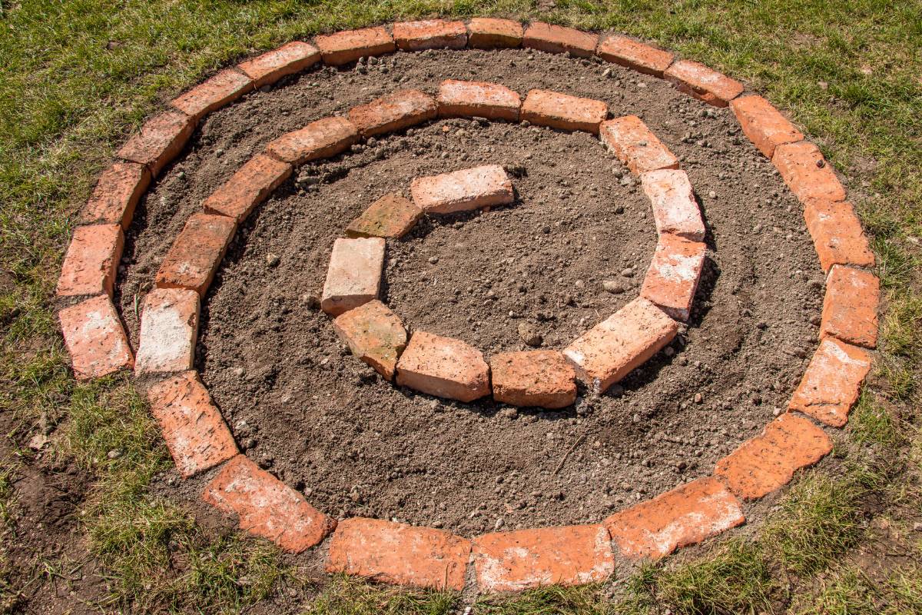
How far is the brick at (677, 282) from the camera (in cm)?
307.4
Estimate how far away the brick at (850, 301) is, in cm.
299.4
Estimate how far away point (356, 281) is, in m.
3.13
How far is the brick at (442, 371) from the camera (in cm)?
280.3
